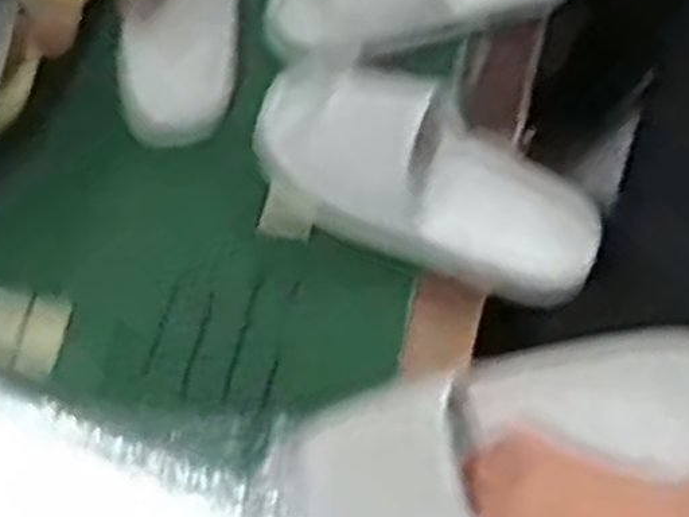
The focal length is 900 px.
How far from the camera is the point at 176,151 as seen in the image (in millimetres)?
721

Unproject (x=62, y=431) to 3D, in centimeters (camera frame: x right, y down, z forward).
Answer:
(-18.5, 11.4, 57.6)

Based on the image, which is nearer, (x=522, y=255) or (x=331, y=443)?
(x=331, y=443)

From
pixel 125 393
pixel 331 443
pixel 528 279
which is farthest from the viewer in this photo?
pixel 528 279

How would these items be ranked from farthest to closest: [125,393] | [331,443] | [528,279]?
[528,279]
[125,393]
[331,443]

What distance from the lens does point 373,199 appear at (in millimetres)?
664

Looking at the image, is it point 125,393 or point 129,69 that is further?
point 129,69

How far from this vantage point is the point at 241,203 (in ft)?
2.283

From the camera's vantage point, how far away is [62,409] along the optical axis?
584 millimetres

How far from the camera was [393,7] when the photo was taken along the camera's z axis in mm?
753

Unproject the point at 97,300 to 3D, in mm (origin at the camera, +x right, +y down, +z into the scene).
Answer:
(-184, 31, 653)

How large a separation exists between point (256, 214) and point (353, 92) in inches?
4.66

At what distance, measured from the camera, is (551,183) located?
68.7 centimetres

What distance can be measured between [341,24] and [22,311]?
13.67 inches

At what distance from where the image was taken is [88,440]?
57.5 cm

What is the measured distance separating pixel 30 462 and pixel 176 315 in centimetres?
14.1

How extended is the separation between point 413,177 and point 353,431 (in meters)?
0.250

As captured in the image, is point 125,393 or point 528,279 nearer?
point 125,393

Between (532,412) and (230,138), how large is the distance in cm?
35.1

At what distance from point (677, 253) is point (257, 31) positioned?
19.28 inches

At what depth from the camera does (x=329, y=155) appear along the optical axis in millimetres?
669

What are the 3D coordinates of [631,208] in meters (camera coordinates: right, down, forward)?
(0.291, -0.052, 0.948)

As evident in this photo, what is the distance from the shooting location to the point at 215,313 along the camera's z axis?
2.116 ft
